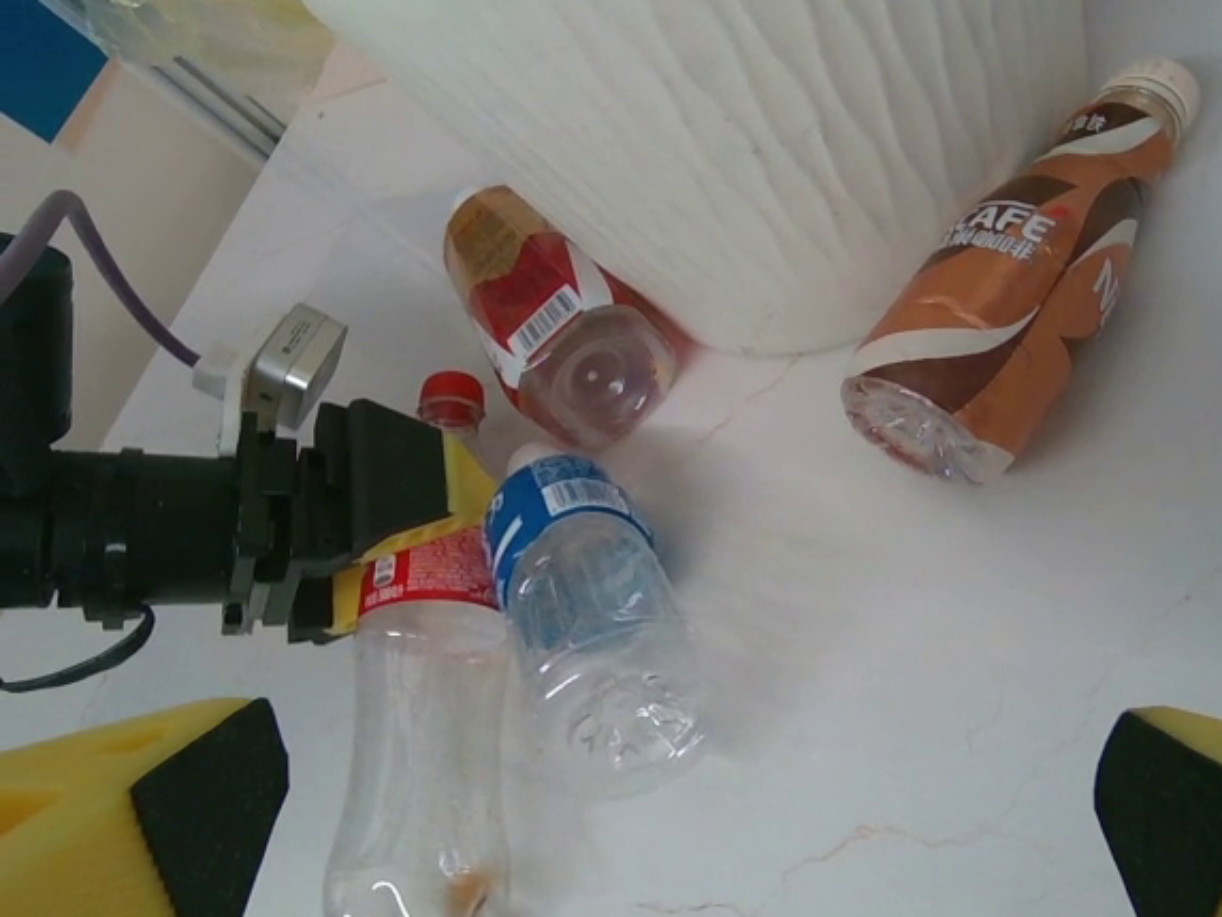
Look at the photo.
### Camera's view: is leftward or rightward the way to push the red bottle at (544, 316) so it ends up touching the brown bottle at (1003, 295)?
rightward

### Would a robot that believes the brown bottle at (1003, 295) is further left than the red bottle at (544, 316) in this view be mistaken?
yes

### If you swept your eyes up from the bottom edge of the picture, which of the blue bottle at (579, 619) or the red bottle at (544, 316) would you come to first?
the blue bottle

